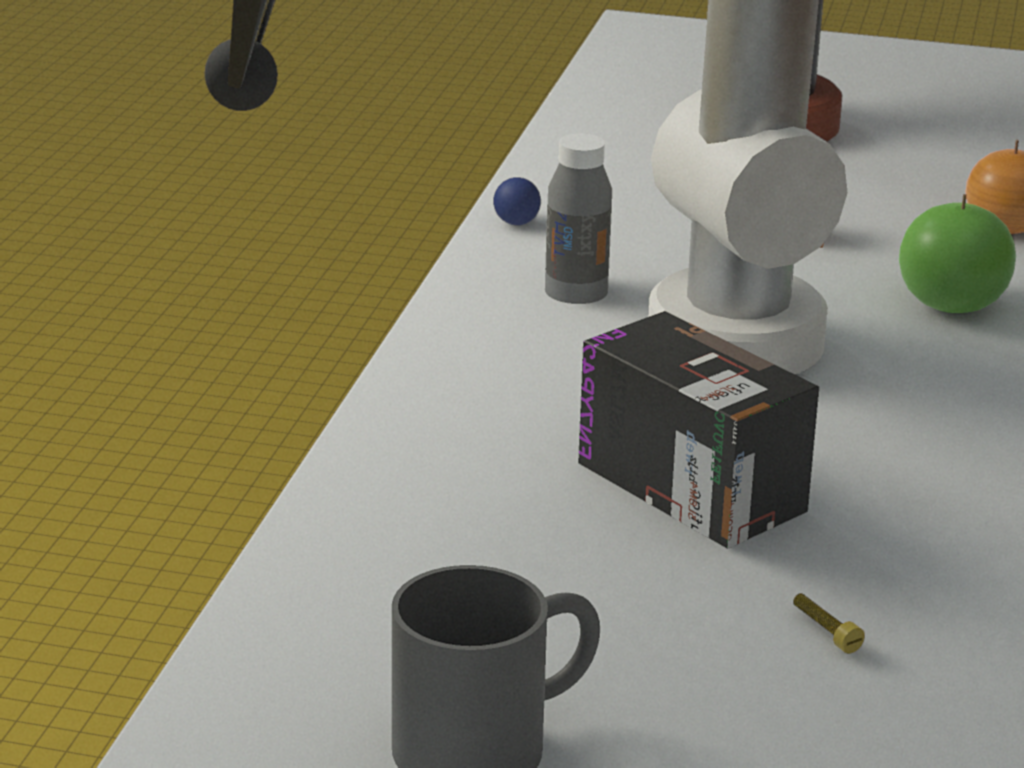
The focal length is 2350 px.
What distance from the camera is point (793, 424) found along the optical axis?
1.29m

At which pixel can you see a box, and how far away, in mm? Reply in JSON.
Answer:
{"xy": [697, 427], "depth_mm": 1281}

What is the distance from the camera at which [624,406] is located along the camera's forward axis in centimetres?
132.4

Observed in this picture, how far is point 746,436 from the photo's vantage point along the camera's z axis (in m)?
1.26

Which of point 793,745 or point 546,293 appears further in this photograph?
point 546,293

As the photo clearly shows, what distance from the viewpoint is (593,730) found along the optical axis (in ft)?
3.74

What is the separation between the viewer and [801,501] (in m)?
1.32

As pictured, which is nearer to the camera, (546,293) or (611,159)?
(546,293)

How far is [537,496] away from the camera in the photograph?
1339mm

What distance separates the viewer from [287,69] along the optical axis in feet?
13.12

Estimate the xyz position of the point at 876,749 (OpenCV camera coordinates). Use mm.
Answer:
(176, 176, 1130)

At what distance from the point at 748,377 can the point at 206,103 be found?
2663mm

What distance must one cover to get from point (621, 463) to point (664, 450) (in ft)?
0.13

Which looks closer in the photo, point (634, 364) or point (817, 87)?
point (634, 364)

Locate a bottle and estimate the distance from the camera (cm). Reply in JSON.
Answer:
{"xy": [578, 222], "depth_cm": 154.0}

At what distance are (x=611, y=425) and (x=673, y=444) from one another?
2.00 inches

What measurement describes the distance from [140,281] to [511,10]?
4.298ft

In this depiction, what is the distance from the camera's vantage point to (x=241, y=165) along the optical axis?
3.61m

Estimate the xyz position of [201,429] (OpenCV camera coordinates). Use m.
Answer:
(-0.378, 0.055, 2.855)
